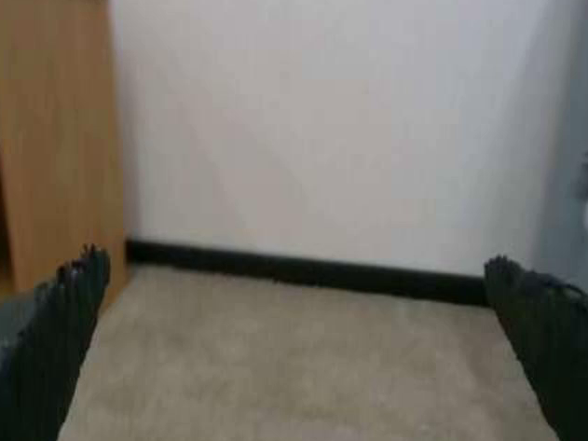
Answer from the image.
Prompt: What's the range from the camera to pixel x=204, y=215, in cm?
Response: 99.5 centimeters from the camera.

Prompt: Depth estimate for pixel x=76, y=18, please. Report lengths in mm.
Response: 728 millimeters, roughly.

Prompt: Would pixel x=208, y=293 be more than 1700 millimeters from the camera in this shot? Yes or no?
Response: No.

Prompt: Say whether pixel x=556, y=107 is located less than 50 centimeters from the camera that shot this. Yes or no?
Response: No.

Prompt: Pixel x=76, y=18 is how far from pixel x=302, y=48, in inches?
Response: They're about 16.0 inches apart.

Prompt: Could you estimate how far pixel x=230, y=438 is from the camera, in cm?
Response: It's roughly 61.0 centimeters from the lens.

